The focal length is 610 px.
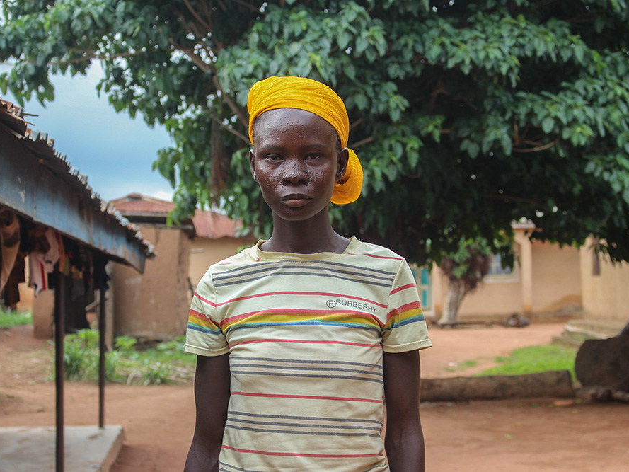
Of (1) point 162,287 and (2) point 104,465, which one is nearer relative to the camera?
(2) point 104,465

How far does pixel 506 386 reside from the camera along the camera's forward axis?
8.72 meters

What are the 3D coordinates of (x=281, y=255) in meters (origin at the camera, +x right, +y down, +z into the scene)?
(-0.07, 0.04, 1.40)

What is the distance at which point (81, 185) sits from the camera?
3289mm

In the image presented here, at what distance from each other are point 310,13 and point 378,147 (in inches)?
48.8

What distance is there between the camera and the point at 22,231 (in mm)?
3765

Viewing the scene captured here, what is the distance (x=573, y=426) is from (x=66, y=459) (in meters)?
5.41

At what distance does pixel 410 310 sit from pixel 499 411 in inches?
291

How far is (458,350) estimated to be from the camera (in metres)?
14.3

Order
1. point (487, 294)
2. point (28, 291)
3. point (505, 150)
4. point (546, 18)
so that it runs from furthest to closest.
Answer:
point (487, 294) > point (28, 291) > point (546, 18) > point (505, 150)

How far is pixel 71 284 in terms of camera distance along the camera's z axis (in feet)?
20.4

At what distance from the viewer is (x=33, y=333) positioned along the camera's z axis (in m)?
13.1

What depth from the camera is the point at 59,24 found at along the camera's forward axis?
17.8ft

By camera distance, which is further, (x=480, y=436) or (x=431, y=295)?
(x=431, y=295)

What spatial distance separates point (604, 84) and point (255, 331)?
5.05 m

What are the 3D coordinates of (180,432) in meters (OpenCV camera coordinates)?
(-1.56, 2.28, 7.07)

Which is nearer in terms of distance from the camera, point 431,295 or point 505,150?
point 505,150

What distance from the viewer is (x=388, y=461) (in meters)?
1.37

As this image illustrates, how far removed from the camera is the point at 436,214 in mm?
6570

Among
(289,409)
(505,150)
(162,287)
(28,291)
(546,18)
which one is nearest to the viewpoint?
(289,409)

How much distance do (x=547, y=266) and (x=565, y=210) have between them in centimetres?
1457

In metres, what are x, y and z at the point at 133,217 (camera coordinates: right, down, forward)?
(-4.13, -0.42, 13.94)

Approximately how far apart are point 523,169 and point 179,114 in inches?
144
